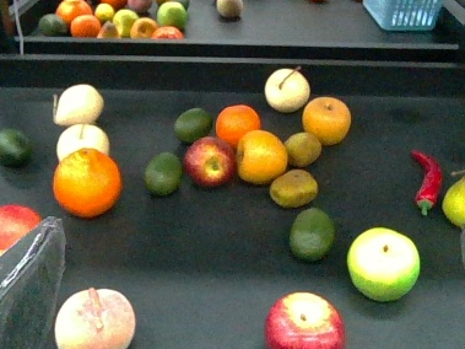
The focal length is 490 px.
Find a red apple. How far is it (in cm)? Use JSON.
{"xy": [306, 329], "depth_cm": 48.5}
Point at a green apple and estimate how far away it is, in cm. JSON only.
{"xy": [384, 266], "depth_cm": 57.0}
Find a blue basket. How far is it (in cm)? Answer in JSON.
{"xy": [404, 1], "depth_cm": 133.8}
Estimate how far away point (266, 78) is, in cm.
104.6
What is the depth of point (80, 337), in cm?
48.9
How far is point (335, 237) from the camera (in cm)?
68.3
